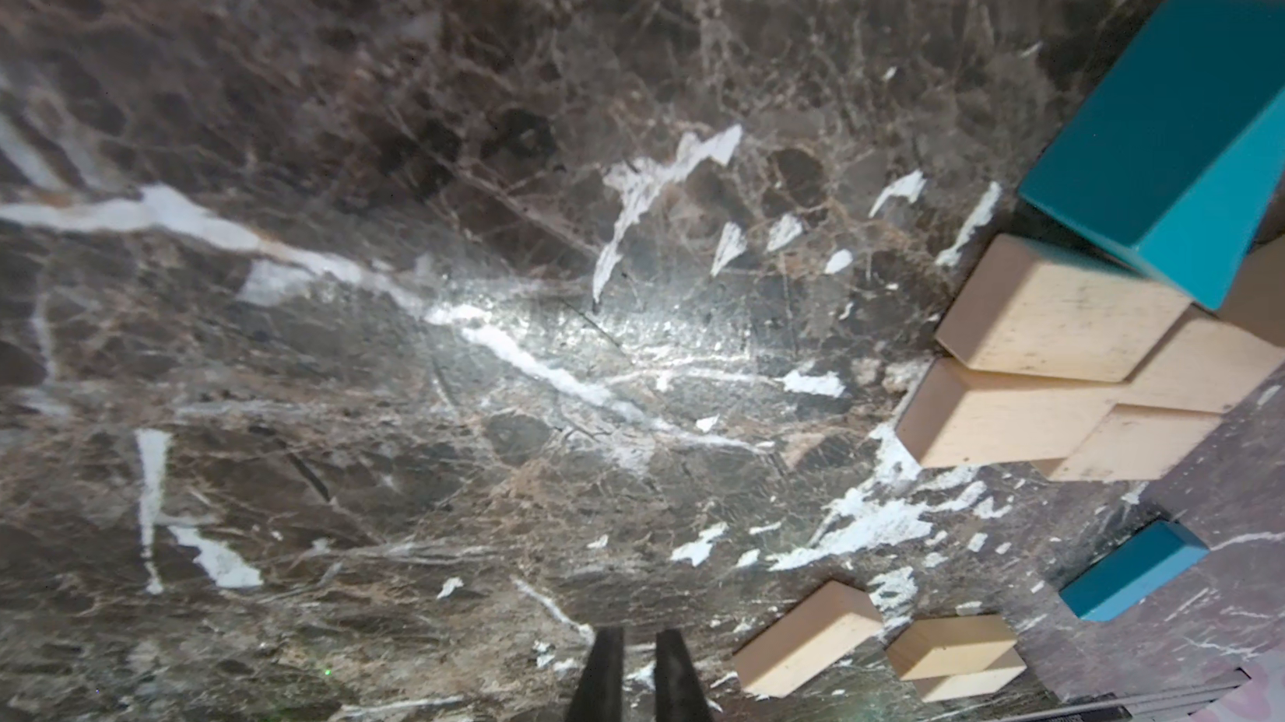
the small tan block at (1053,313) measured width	32 millimetres
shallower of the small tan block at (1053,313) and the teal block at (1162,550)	the small tan block
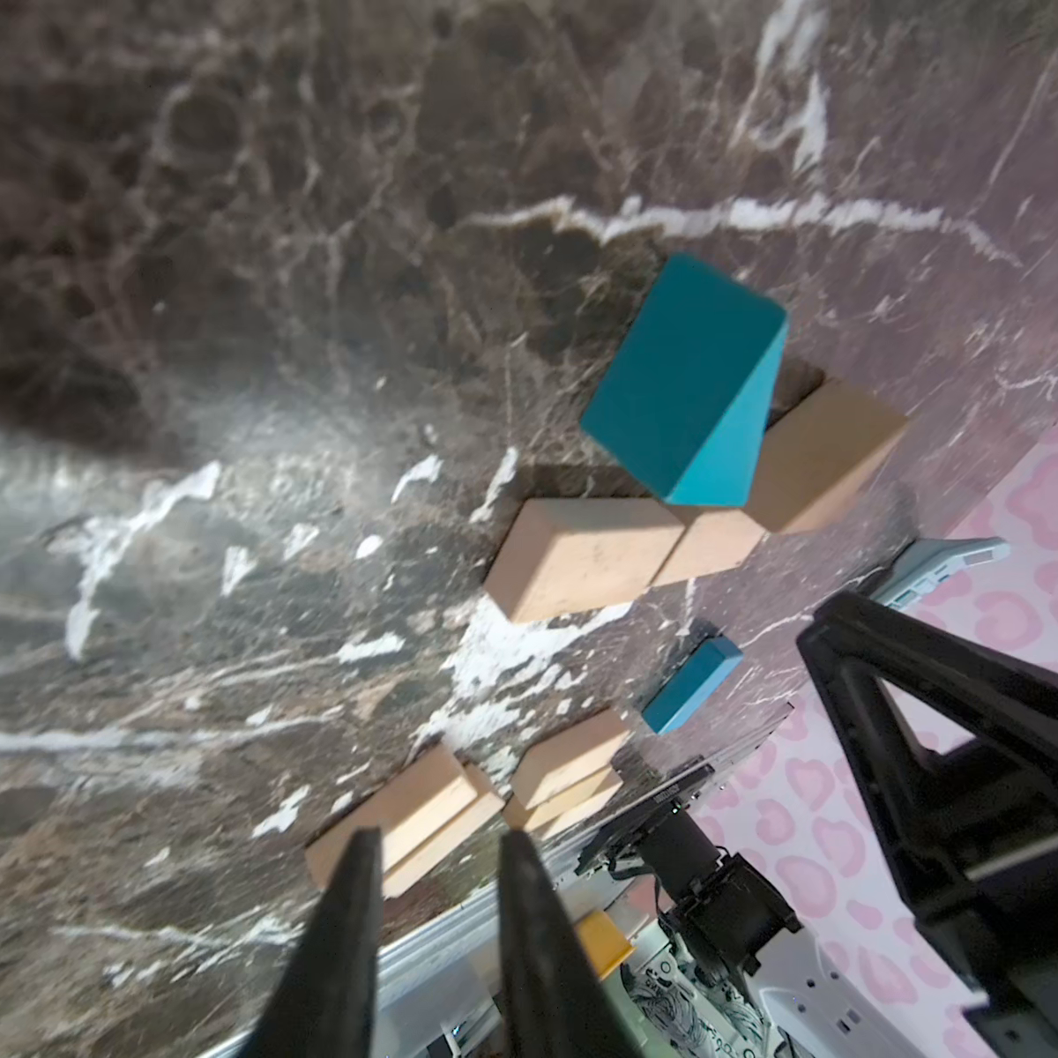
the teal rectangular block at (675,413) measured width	34 millimetres
